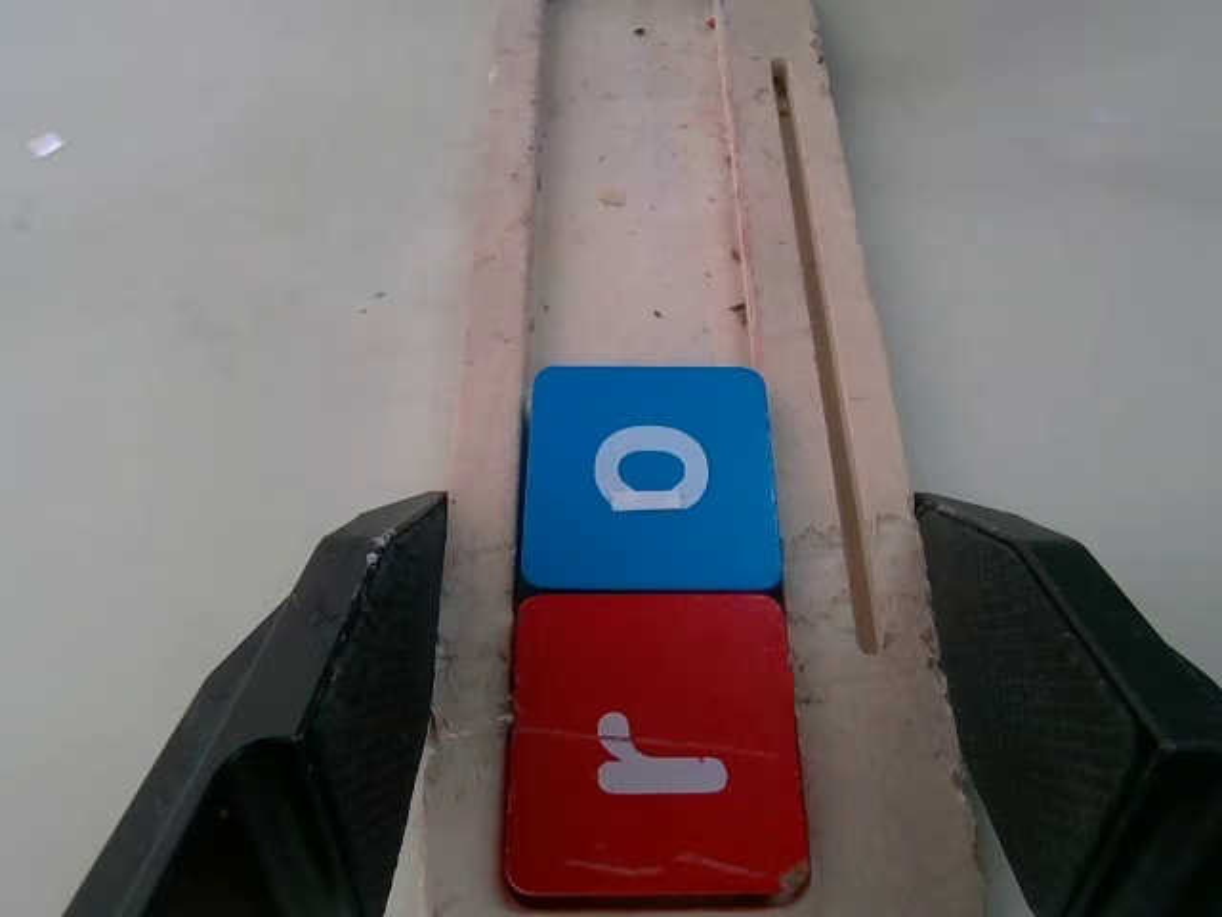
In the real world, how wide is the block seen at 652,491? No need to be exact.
About 3 cm.
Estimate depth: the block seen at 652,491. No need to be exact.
About 9 cm.
